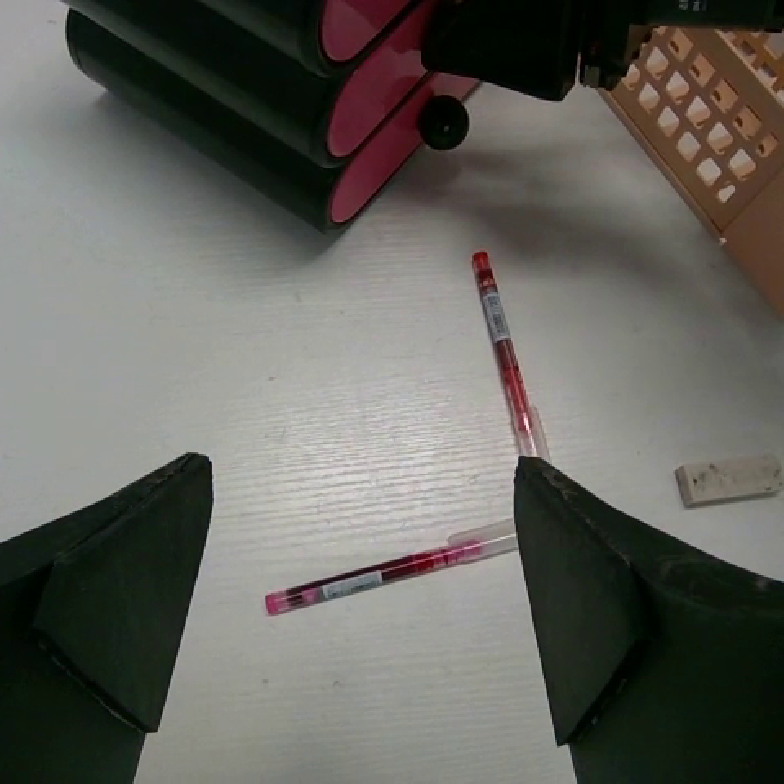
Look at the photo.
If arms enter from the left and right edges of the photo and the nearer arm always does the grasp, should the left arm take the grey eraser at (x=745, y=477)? no
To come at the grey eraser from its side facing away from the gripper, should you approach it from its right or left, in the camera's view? right
